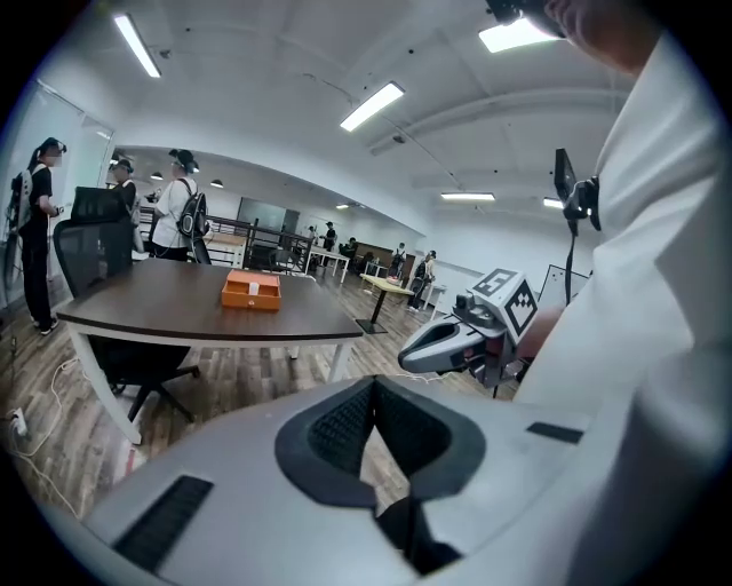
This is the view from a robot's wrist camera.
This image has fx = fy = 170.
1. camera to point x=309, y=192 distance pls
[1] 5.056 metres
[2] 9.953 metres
1
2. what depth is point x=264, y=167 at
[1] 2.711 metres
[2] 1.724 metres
1
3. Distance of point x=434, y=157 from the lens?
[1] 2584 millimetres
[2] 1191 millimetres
1
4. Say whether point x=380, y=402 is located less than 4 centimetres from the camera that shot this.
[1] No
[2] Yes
1
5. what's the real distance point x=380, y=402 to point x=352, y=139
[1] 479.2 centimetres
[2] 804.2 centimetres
1
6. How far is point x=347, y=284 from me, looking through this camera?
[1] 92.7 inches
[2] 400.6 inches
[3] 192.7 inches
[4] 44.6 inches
3
